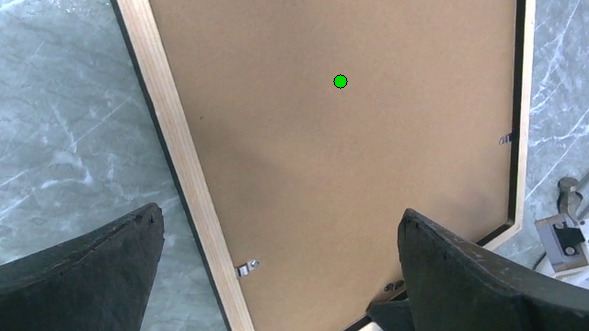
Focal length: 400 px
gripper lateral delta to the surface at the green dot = Right: 3.5 cm
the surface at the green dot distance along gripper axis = 14.2 cm
